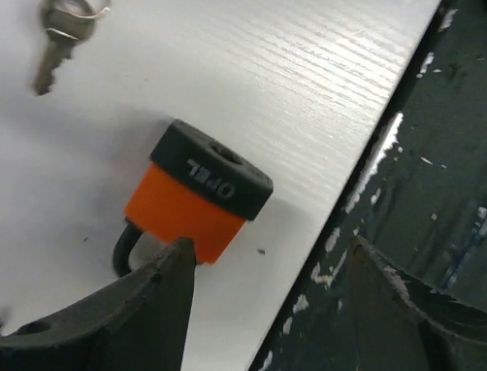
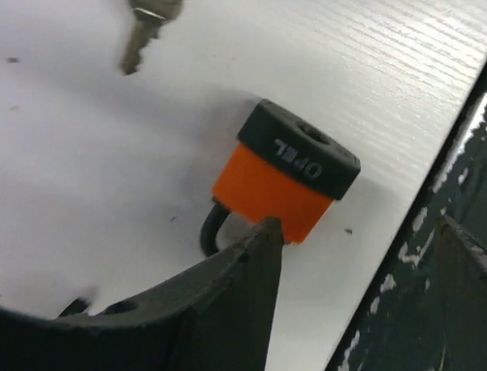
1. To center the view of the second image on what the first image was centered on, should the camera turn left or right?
right
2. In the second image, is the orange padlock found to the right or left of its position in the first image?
right
